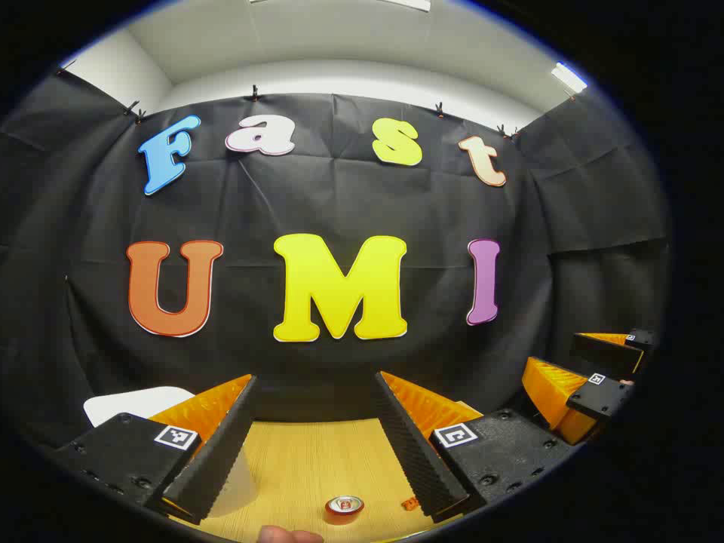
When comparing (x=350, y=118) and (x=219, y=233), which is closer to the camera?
(x=219, y=233)

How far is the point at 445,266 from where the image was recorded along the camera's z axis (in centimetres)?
66.3

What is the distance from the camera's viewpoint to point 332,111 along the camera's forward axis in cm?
64.4

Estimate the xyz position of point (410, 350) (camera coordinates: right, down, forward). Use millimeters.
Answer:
(139, 240, 618)

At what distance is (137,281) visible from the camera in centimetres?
45.1

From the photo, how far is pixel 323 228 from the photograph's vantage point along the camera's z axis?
609 mm

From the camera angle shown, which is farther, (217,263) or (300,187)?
(300,187)

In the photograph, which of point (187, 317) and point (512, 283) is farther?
point (512, 283)

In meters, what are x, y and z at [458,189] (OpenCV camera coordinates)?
(0.322, -0.296, 0.697)

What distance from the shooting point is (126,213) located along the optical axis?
46.0 cm

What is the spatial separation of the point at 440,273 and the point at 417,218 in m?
0.188

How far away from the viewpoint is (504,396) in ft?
2.271

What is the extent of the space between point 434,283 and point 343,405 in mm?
458

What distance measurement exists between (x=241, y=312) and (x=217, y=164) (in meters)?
0.506

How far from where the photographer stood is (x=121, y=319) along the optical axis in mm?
411

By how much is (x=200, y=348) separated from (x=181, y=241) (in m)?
0.331

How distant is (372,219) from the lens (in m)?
0.642

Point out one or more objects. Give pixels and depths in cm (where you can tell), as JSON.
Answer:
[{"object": "white garbage bin", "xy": [137, 403]}, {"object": "wooden desktop", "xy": [307, 460], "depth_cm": 39.8}, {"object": "pop can", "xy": [344, 507]}]
